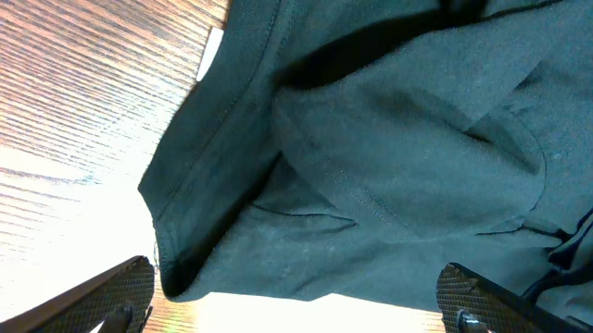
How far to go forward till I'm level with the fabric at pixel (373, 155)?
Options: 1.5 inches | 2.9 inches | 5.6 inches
2.9 inches
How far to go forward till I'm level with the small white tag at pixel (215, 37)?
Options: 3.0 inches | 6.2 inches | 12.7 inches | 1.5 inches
3.0 inches
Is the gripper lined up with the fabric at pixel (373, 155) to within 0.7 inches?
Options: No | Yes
No
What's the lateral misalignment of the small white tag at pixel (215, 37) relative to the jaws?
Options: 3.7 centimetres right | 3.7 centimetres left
3.7 centimetres left
